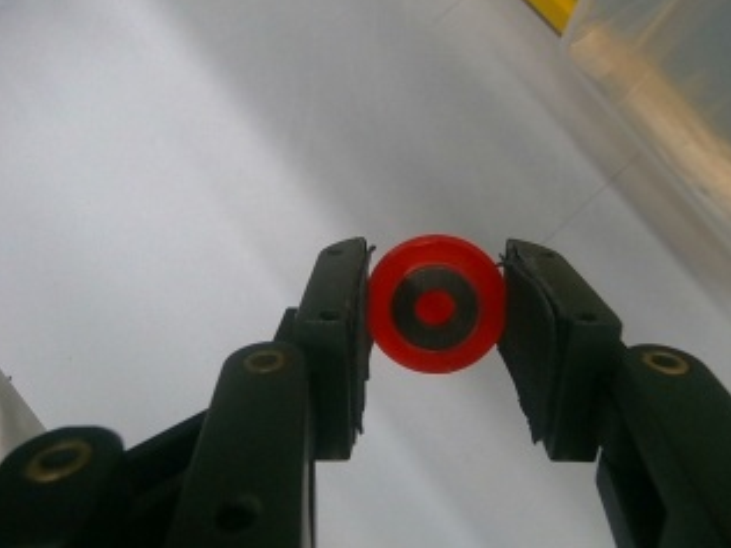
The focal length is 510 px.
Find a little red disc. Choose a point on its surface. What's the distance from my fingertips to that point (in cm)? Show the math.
Where the fingertips would meet: pixel (435, 308), depth ≈ 11.2 cm
Little red disc: pixel (435, 279), depth ≈ 8.8 cm
Forward = object depth − fingertip depth = 8.8 − 11.2 = -2.4 cm
Right of the fingertips ≈ -0.2 cm
Down from the fingertips ≈ -0.7 cm
Straight-line distance = √(forward² + right² + down²) = √((-2.4)² + (-0.2)² + (-0.7)²) = 2.5 cm
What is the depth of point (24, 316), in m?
0.244
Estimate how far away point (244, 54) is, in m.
0.258
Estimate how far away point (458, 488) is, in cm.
22.7
